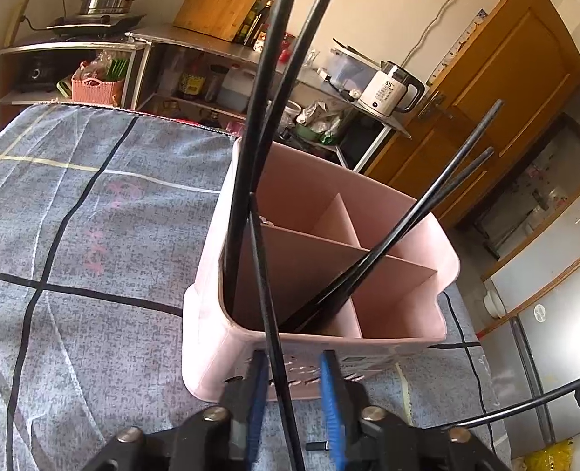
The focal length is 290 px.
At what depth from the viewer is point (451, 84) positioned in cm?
103.9

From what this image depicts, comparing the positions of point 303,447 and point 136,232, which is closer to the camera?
point 303,447

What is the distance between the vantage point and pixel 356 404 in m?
0.076

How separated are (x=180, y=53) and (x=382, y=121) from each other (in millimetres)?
932

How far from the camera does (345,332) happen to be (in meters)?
0.141

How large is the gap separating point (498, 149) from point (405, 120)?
0.655m

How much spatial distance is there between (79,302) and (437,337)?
0.252m

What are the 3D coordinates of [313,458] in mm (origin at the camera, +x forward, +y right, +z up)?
(163, 17, -161)

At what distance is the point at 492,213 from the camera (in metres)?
2.835

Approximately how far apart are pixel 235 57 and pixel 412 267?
38.89 inches

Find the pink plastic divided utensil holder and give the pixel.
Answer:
[393, 216]

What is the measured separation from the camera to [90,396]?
5.04 inches

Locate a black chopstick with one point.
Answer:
(271, 312)

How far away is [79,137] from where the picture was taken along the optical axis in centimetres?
28.3

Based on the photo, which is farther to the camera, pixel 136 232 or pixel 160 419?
pixel 136 232

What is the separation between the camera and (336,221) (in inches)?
6.83

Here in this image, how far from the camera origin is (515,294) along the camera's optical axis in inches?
79.89

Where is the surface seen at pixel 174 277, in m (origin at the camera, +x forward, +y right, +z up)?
(0.220, -0.095, -0.032)

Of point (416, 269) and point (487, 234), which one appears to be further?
point (487, 234)
